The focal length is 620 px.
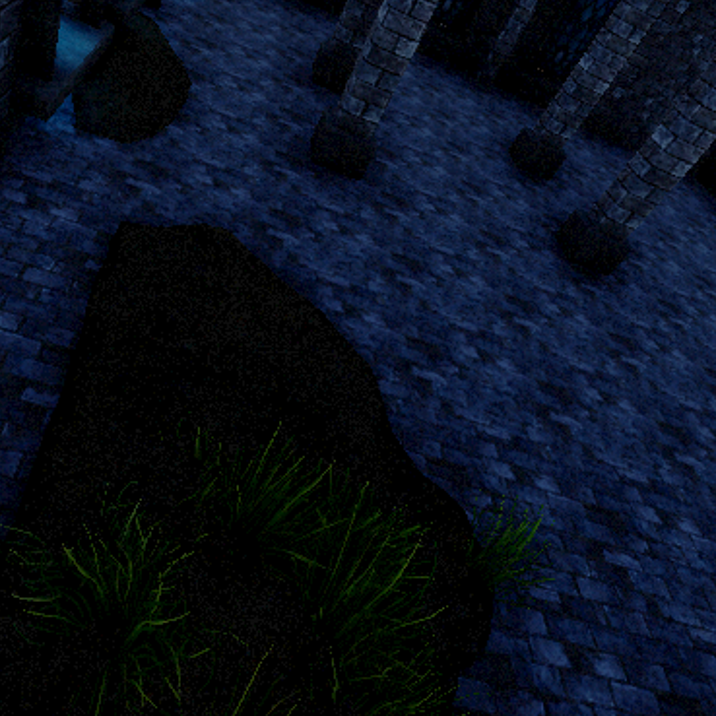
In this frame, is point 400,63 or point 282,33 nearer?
point 400,63

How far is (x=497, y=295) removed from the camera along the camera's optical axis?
767 centimetres

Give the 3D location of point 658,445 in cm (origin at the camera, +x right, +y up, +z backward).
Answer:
(298, -89, -683)

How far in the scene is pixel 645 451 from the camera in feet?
21.7

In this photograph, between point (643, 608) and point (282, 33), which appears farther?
point (282, 33)

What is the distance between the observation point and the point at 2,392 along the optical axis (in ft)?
11.9

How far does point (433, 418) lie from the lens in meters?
5.45

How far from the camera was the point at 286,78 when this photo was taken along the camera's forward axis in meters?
9.98

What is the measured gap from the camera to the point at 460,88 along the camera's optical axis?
14279 millimetres

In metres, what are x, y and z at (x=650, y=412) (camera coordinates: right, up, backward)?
(3.09, -0.59, -7.26)

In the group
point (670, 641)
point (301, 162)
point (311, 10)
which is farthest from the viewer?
point (311, 10)

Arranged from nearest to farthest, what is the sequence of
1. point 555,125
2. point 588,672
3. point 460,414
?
point 588,672, point 460,414, point 555,125

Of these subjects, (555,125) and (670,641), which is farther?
(555,125)

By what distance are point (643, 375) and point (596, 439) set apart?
1880 millimetres

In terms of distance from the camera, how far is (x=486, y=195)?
10.0 m

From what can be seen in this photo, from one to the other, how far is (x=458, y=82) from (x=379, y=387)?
1142cm

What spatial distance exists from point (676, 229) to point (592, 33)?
5572mm

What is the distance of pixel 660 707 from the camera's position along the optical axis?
4.37 metres

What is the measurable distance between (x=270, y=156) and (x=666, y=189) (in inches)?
206

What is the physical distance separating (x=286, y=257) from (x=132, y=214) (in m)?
1.54

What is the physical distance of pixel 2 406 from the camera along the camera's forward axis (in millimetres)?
3558

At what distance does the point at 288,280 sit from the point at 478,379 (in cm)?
206

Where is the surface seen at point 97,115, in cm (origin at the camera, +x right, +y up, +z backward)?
(-284, 263, -641)
